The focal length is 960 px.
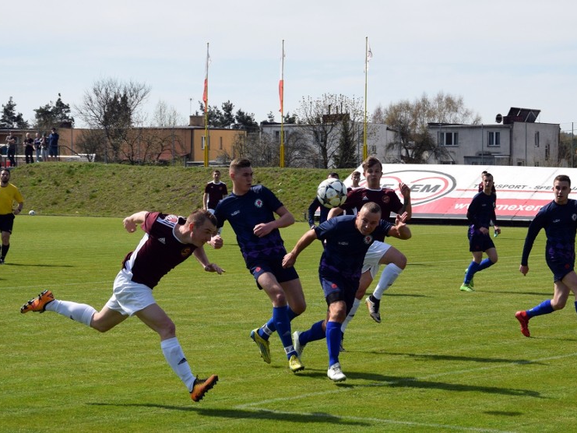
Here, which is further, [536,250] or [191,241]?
[536,250]

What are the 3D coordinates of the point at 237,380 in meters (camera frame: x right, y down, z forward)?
(-0.52, 1.69, 9.86)

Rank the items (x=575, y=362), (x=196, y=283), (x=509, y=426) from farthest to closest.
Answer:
(x=196, y=283) → (x=575, y=362) → (x=509, y=426)

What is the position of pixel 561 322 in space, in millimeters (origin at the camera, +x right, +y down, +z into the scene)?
(4048, 1563, 14146)

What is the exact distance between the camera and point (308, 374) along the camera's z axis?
10178 mm

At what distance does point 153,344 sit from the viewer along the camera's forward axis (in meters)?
12.0

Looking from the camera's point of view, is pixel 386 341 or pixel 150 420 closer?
pixel 150 420

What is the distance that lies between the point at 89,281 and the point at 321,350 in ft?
29.6

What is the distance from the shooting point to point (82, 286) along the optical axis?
18597 mm

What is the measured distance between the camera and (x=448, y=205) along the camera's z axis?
150ft

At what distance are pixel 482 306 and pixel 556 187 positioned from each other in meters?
4.16

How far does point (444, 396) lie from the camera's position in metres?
9.04

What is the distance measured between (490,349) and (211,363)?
11.4 ft

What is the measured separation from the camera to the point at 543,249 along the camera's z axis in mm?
30104

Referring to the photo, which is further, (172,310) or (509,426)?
(172,310)

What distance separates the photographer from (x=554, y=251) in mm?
12291

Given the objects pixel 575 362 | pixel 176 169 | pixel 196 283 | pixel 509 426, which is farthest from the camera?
pixel 176 169

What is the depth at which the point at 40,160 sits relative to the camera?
70.8 m

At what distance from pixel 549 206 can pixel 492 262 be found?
6899mm

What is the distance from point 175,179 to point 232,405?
177ft

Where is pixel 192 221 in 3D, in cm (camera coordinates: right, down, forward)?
(-87, 5, 870)

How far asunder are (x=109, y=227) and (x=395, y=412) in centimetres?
3577

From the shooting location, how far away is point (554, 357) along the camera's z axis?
11.2m
